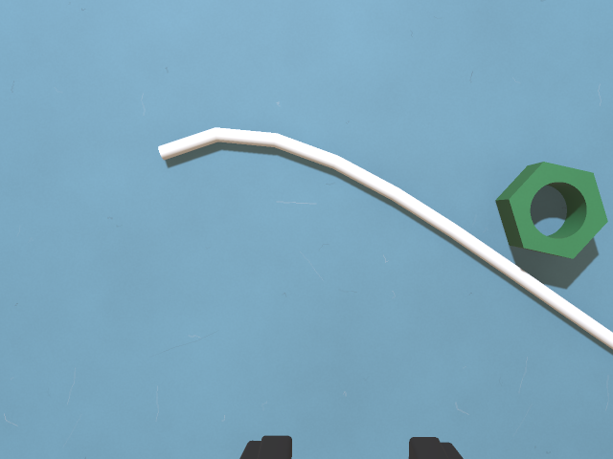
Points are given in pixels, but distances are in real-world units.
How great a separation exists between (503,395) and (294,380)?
8.3 centimetres

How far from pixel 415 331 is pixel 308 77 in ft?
0.353

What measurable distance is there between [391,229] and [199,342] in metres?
0.088

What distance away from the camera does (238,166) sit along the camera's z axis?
0.729ft

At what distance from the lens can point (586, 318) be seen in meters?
0.213

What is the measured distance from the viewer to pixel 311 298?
0.222m

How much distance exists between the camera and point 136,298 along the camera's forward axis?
225 millimetres

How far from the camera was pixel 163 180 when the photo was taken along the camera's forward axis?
223 millimetres

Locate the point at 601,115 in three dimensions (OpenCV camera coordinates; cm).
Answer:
(11.5, -4.5, 21.6)

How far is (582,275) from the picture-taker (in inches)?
8.60

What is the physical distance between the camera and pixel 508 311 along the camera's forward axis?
220 millimetres

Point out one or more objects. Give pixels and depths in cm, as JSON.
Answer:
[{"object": "nut", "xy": [576, 199], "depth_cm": 20.8}]

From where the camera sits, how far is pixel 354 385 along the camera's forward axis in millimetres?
223

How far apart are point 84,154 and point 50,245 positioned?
0.125 ft

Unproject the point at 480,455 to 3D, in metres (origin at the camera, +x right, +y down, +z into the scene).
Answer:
(0.069, 0.090, 0.222)
